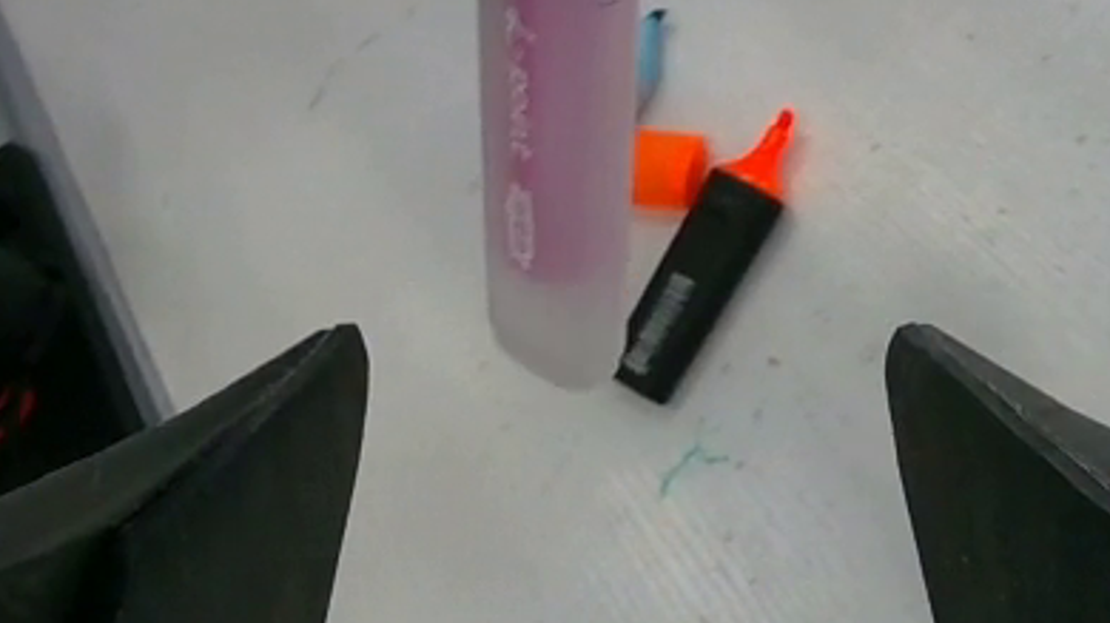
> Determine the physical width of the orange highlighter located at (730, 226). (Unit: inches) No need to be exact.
Around 1 inch, I'd say.
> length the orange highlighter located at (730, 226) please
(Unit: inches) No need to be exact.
around 4 inches
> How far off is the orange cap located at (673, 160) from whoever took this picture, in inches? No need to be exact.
Close to 14 inches.
